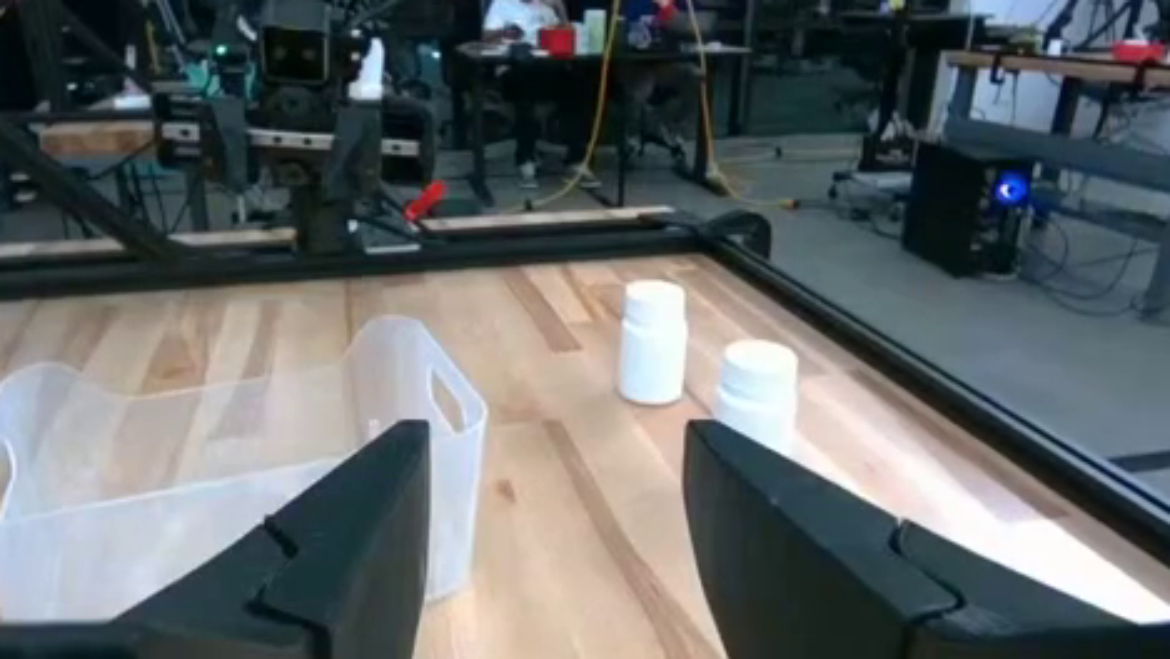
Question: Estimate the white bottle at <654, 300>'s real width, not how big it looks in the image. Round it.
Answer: 4 centimeters or so.

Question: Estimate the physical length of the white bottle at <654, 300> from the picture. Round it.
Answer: I'd put the white bottle at <654, 300> at 8 centimeters.

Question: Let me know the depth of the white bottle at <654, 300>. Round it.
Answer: Depth: 49 centimeters.

